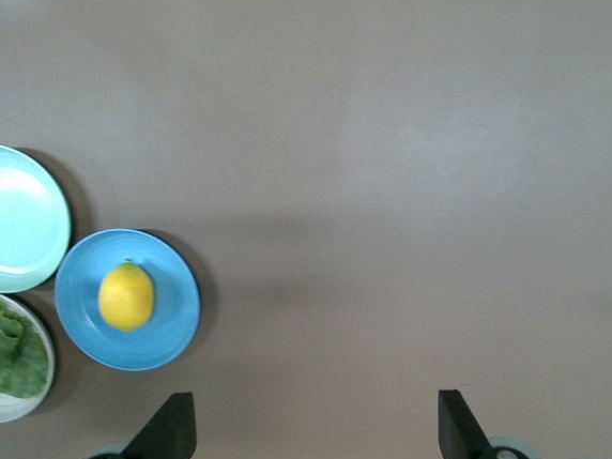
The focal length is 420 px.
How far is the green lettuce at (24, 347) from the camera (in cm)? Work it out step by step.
Actual size ≈ 11.6 cm
Edge pixels: (24, 317), (24, 397)
Apparent size = 397 - 317 = 80 px
Depth = focal length × actual size / apparent size = 420 × 11.6 / 80 = 60.9 cm
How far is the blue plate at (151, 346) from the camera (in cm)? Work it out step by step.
Actual size ≈ 19.6 cm
Edge pixels: (56, 300), (199, 300)
Apparent size = 199 - 56 = 143 px
Depth = focal length × actual size / apparent size = 420 × 19.6 / 143 = 57.6 cm
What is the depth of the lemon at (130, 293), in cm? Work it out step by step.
Actual size ≈ 7.2 cm
Edge pixels: (105, 319), (148, 276)
Apparent size = √((148 - 105)² + (319 - 276)²) = 61 px
Depth = focal length × actual size / apparent size = 420 × 7.2 / 61 = 49.6 cm
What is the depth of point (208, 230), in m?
0.557
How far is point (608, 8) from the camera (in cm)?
49.2
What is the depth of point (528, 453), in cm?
57.7
